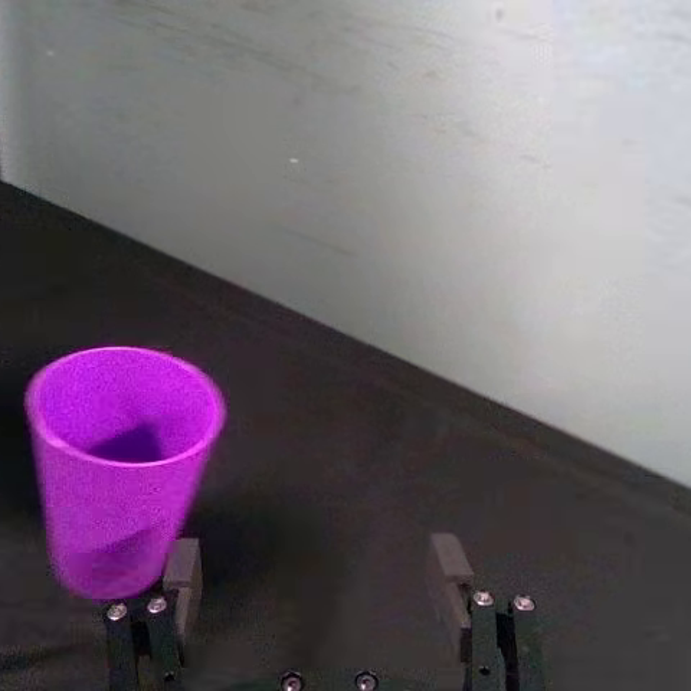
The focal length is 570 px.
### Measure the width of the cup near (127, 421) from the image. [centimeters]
approx. 5.9 centimeters

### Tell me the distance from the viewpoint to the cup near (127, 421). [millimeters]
approx. 233 millimeters

